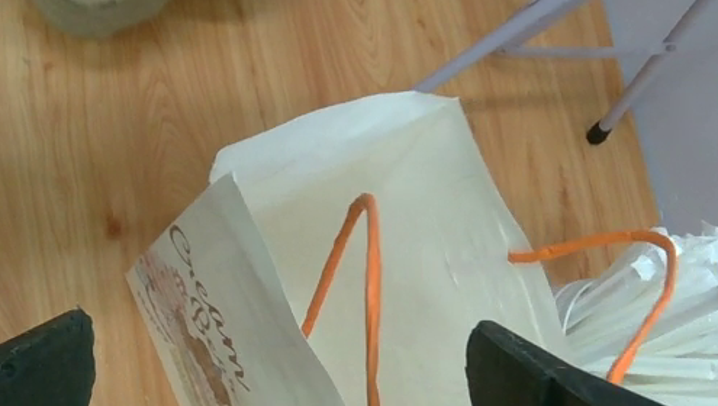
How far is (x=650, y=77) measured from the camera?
611mm

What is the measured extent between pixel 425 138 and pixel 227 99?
28.4 cm

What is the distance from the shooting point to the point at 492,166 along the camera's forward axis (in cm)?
63.6

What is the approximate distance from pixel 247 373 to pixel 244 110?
0.301m

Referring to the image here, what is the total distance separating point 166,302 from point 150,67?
8.68 inches

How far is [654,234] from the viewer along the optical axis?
0.398 meters

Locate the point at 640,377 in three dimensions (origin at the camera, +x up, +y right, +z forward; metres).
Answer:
(-0.118, 0.189, 0.428)

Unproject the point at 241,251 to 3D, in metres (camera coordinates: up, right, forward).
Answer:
(-0.018, -0.043, 0.222)

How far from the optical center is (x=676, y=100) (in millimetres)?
713

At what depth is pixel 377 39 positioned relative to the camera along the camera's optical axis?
1.988 feet

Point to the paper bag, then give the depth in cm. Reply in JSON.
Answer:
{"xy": [435, 228], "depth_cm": 29.6}

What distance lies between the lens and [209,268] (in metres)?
0.261

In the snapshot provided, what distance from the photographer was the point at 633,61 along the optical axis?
2.463ft

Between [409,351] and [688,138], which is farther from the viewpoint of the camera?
[688,138]

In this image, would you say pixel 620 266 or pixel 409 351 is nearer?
pixel 409 351

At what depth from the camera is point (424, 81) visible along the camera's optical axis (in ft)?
1.820

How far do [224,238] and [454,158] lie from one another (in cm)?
10.6

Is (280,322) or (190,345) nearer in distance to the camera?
(280,322)
